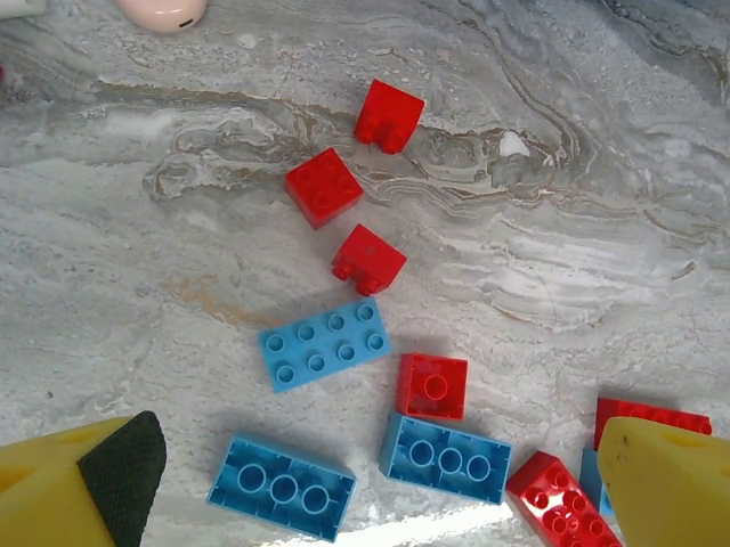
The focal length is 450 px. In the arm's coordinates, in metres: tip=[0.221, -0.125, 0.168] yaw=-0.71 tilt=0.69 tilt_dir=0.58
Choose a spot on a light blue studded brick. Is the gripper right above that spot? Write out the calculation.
Light blue studded brick: at (323, 344)
Where the gripper would land: (313, 398)
Error right in the image ≈ 0.002 m
Error up in the image ≈ 0.028 m
Image right, in the arm's axes = (cos(yaw), sin(yaw)) = (cos(-0.71), sin(-0.71)) = (0.758, -0.652)
Image up, in the arm's axes = (-sin(yaw), cos(yaw)) = (0.652, 0.758)
Move = error right · image right + error up · image up = 0.002 · (0.758, -0.652) + 0.028 · (0.652, 0.758) = (0.020, 0.020) m
Goal = tip + move = (0.221, -0.125) + (0.020, 0.020) = (0.241, -0.105) m
Length of the move = √(0.020² + 0.020²) = 0.028 m
Lined up (within 0.02 m)? 0.028 ≥ 0.02, so no
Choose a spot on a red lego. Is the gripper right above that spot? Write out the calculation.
Red lego: at (389, 119)
Where the gripper would land: (313, 398)
Error right in the image ≈ 0.035 m
Error up in the image ≈ 0.150 m
Image right, in the arm's axes = (cos(yaw), sin(yaw)) = (cos(-0.71), sin(-0.71)) = (0.758, -0.652)
Image up, in the arm's axes = (-sin(yaw), cos(yaw)) = (0.652, 0.758)
Move = error right · image right + error up · image up = 0.035 · (0.758, -0.652) + 0.150 · (0.652, 0.758) = (0.124, 0.091) m
Goal = tip + move = (0.221, -0.125) + (0.124, 0.091) = (0.345, -0.034) m
Length of the move = √(0.124² + 0.091²) = 0.154 m
Lined up (within 0.02 m)? 0.154 ≥ 0.02, so no
